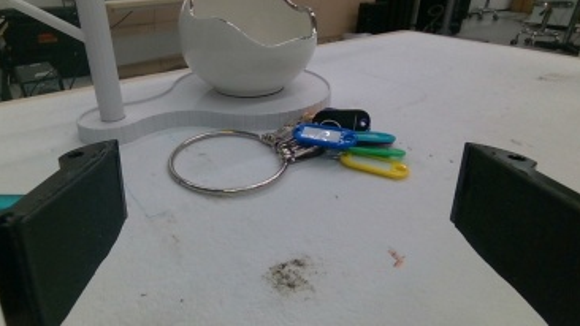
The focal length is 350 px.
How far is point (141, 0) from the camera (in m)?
1.378
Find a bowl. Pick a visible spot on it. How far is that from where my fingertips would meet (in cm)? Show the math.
Where the fingertips would meet: at (283, 158), depth ~ 11.4 cm
Bowl: at (248, 57), depth ~ 29.3 cm
Forward = object depth - fingertip depth = 29.3 - 11.4 = 17.9 cm
Right of the fingertips ~ -1.5 cm
Down from the fingertips ~ -7.4 cm
Straight-line distance = sqrt(forward**2 + right**2 + down**2) = sqrt(17.9**2 + (-1.5)**2 + (-7.4)**2) = 19.4 cm
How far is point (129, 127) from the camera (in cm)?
28.3
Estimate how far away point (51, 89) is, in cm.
148.8
